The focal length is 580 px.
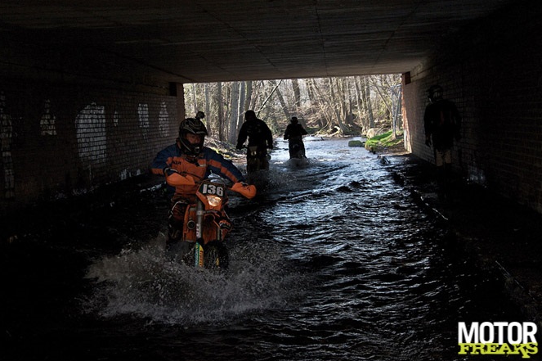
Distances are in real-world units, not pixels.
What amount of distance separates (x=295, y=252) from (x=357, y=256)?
0.85 meters

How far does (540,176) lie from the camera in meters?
8.15

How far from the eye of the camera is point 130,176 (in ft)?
56.2

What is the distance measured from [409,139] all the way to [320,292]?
18.0 meters

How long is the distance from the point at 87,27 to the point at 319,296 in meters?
6.54

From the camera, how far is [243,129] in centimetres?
1466

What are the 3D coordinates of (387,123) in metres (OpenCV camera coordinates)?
(8.58, -4.20, 42.41)

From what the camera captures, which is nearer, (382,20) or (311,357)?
(311,357)

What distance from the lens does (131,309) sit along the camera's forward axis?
5.36m

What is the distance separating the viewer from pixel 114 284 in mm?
6253

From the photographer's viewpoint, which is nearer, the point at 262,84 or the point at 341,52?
the point at 341,52

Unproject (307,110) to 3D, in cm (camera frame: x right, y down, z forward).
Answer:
(361, -691, 5672)

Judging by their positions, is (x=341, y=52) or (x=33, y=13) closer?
(x=33, y=13)

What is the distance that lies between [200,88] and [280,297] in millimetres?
35430

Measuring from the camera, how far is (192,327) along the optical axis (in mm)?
4877

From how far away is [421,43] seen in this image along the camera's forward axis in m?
14.1

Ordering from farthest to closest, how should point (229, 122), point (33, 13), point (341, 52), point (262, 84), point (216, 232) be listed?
point (262, 84)
point (229, 122)
point (341, 52)
point (33, 13)
point (216, 232)

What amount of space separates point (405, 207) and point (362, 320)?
5932 mm

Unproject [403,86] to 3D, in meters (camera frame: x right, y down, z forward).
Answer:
(5.40, -3.83, 23.56)

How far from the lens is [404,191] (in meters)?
12.6

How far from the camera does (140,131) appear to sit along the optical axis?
1820cm

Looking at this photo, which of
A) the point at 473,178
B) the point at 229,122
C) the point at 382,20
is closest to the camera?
the point at 382,20

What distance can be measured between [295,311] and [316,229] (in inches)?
153
